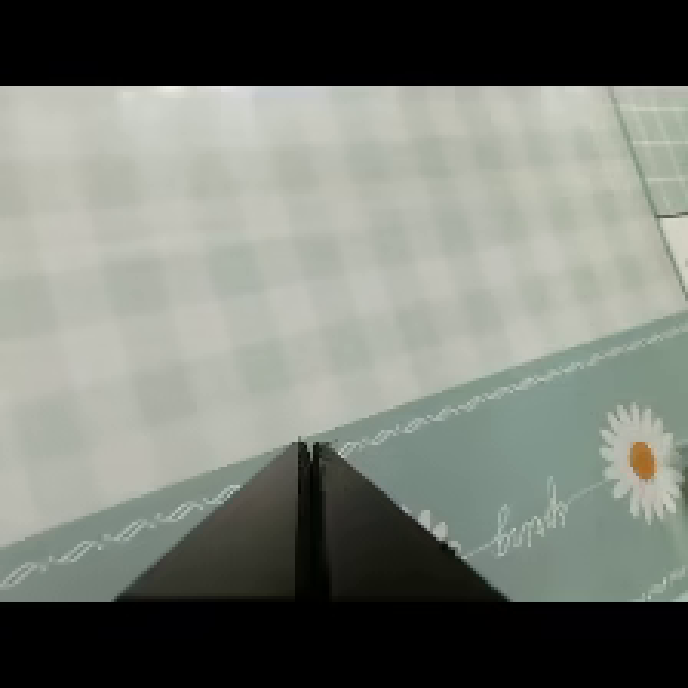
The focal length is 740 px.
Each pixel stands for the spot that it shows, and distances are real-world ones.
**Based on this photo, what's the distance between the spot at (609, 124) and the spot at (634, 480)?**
about 41.4 cm

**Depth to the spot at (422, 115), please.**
about 70.2 cm

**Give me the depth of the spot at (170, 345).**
about 51.5 cm

